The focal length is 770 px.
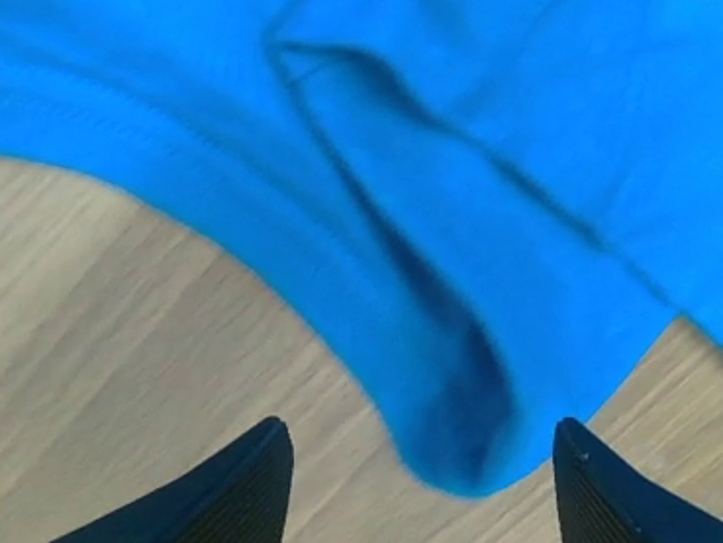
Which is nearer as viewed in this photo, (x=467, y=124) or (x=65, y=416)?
(x=467, y=124)

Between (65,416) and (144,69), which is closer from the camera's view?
(144,69)

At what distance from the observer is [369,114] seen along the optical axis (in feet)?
0.593

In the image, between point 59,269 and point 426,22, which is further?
point 59,269

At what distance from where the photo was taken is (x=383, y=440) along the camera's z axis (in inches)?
8.25

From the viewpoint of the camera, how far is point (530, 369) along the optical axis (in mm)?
200

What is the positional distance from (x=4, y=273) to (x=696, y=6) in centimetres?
17.4

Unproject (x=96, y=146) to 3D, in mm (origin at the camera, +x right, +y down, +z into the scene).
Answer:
(-59, -28, 183)

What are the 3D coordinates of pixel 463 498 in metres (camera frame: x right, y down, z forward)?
(0.030, 0.066, 0.216)

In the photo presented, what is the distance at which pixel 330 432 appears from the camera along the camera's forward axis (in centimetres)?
20.9

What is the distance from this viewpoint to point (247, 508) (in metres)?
0.118

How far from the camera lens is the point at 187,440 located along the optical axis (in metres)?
0.209

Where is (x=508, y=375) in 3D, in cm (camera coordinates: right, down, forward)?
(3.9, 2.8, 20.0)

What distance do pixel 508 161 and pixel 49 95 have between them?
10.3 cm

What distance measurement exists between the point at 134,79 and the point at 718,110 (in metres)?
0.135

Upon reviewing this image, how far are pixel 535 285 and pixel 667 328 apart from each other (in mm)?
40

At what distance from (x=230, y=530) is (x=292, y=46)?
109mm

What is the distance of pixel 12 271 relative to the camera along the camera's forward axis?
195 mm

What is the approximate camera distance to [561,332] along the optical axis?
0.198 metres

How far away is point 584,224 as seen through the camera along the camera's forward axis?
0.189 meters
